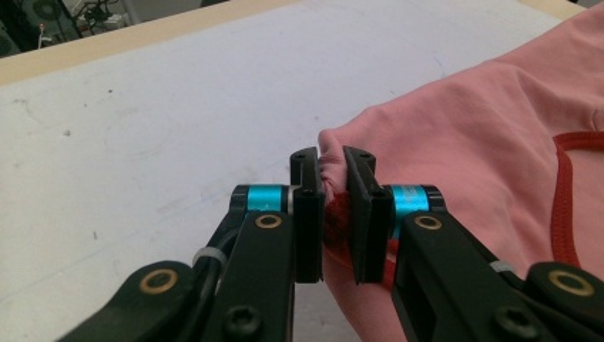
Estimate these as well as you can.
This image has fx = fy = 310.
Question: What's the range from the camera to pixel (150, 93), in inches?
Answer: 10.5 in

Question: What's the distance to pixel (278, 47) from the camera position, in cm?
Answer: 31.5 cm

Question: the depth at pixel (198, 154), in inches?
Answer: 8.9 in

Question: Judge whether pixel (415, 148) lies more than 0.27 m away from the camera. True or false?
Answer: False

